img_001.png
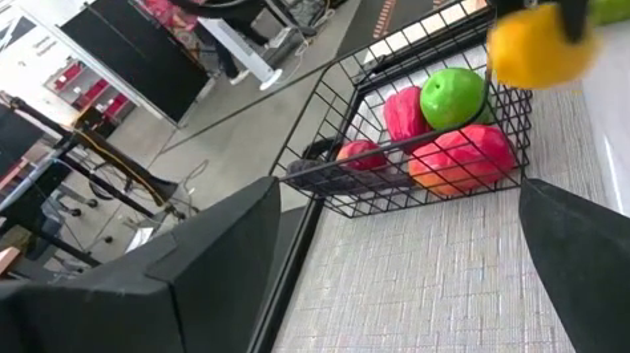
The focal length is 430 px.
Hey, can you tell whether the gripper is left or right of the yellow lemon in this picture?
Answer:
left
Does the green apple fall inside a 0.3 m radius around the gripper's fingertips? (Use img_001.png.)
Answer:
No.
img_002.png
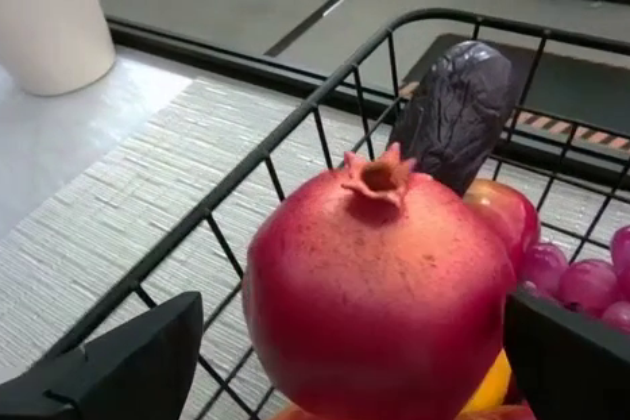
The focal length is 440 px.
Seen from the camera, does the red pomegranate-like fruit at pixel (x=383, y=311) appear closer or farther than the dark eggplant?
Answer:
closer
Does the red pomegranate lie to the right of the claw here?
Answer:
No.
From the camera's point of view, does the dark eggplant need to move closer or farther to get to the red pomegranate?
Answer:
closer
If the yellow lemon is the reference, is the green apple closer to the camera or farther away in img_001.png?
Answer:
farther
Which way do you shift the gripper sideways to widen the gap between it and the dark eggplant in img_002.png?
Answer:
left
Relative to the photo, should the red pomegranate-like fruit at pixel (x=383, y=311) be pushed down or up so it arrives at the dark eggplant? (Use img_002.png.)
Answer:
up
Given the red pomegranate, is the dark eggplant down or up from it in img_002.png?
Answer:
up
